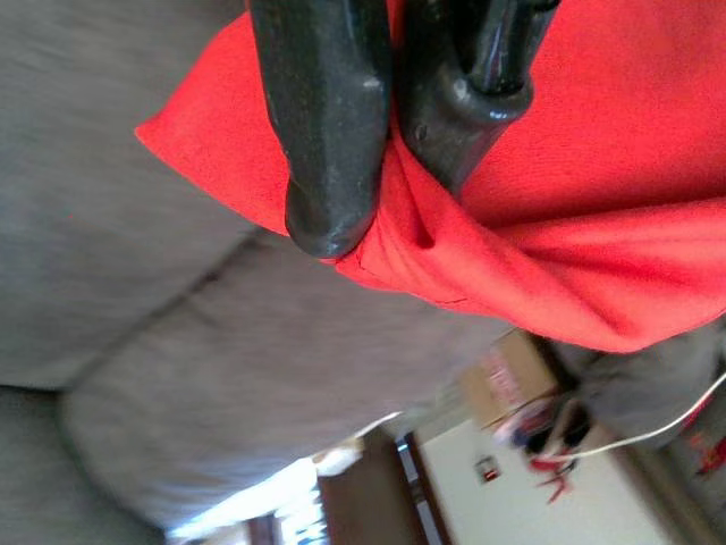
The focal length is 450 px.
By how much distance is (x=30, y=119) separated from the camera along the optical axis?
316 millimetres

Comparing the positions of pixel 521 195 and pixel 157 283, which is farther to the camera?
pixel 157 283

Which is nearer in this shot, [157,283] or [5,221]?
[5,221]

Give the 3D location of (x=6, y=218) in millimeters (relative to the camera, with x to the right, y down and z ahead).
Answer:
(-297, -44, 366)

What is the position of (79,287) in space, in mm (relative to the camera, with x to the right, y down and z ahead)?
(-287, 17, 445)

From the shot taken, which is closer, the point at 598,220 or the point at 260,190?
the point at 598,220

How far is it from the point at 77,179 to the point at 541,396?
3.634 feet

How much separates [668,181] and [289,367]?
44.9 cm

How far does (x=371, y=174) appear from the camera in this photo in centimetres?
6.3

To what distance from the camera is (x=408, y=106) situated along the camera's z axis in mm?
61

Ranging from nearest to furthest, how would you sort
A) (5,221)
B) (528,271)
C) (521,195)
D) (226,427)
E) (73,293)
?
(528,271)
(521,195)
(5,221)
(73,293)
(226,427)

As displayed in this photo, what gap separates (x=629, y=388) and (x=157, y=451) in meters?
0.870

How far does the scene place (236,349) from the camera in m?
0.505

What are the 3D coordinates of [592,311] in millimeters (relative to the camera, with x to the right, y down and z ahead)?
(43, 8, 85)

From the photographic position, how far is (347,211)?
6.8cm

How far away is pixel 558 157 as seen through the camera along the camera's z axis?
0.097 metres

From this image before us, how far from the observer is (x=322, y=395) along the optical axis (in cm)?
51.5

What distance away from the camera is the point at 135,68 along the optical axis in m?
0.320

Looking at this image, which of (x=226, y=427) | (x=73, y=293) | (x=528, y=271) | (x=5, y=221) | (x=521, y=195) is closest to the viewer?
(x=528, y=271)

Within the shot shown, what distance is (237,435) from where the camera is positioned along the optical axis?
547 millimetres

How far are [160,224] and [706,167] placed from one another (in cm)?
40.8

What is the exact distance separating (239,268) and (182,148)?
382mm

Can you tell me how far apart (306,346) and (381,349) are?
0.271ft
